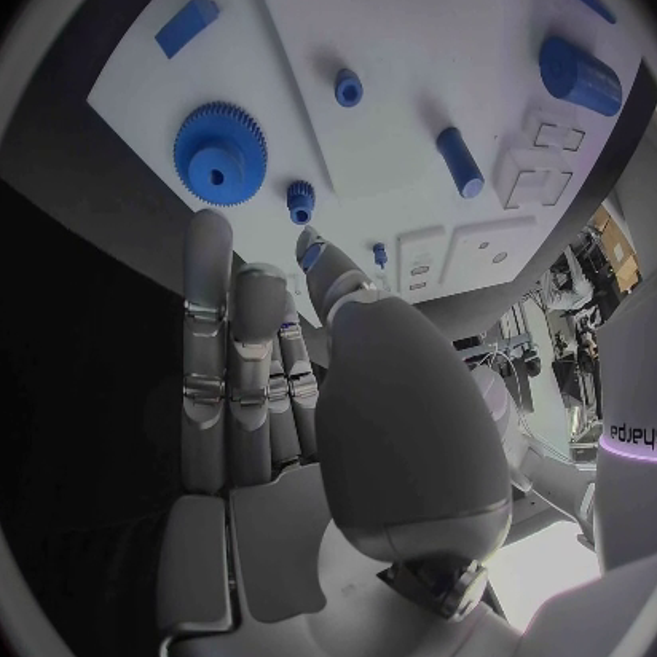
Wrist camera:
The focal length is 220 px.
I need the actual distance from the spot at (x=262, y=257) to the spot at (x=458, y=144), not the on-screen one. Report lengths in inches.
7.4
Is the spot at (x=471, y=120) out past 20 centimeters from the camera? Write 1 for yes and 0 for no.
0
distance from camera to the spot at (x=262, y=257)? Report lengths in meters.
0.212
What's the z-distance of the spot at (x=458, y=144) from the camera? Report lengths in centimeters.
9.6
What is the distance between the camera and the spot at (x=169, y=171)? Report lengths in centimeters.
11.2
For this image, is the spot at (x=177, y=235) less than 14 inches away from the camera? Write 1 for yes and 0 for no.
1
